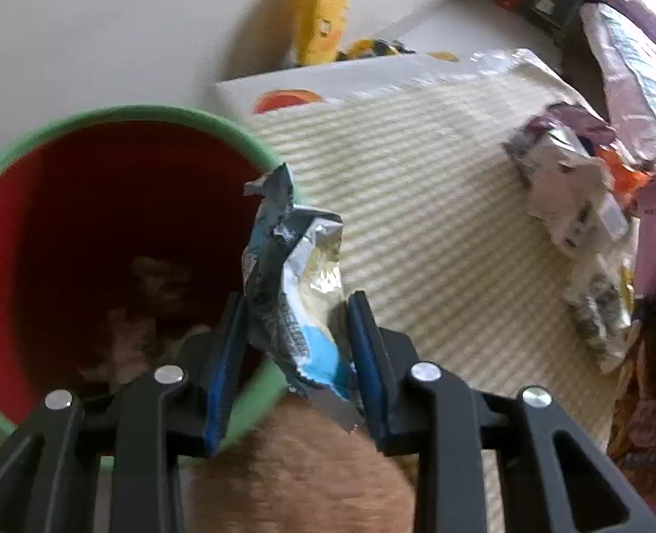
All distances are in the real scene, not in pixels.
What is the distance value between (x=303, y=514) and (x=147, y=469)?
0.445ft

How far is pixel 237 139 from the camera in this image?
225mm

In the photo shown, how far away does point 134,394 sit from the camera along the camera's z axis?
0.070 meters

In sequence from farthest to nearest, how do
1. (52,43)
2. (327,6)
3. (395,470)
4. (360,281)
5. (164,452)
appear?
1. (327,6)
2. (52,43)
3. (360,281)
4. (395,470)
5. (164,452)

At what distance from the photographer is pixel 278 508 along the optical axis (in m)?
0.156

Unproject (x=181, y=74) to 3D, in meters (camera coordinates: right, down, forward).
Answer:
(-0.229, -0.297, 0.504)

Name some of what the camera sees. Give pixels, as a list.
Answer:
- bed [650, 87]

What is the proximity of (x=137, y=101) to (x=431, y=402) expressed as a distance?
1.829ft

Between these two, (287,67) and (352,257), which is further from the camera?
(287,67)

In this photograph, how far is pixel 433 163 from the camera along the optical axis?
0.306 metres

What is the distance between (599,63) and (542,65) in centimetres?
76.0

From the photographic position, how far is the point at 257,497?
0.525 feet

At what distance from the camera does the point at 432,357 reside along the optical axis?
0.226 meters

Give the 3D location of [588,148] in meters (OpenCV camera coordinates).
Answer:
(0.278, -0.110, 0.312)

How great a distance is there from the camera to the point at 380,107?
1.051 ft

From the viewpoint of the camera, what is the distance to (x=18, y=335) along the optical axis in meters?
0.219

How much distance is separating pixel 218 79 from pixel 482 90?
0.455 meters

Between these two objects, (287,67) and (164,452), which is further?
(287,67)
